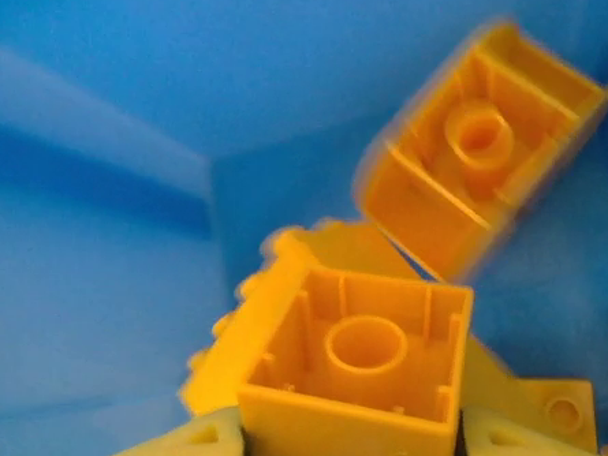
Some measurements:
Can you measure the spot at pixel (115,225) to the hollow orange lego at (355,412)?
I get 9.3 centimetres.

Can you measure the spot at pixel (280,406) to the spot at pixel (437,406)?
I get 2.2 centimetres.

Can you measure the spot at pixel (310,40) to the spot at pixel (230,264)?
I get 8.1 centimetres.

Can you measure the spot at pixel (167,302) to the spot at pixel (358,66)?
I get 8.2 centimetres.

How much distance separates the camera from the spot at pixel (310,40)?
12.9 centimetres, roughly.

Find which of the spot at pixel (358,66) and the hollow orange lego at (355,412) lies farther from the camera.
The spot at pixel (358,66) is the farther one.

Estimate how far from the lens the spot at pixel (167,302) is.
Estimated at 15.2 centimetres.

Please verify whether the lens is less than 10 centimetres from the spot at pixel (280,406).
Yes.

